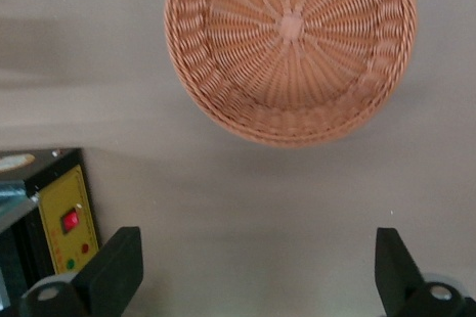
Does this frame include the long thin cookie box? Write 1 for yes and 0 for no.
0
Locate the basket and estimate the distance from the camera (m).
(291, 30), 0.503 m
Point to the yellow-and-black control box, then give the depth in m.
(34, 215), 0.468 m
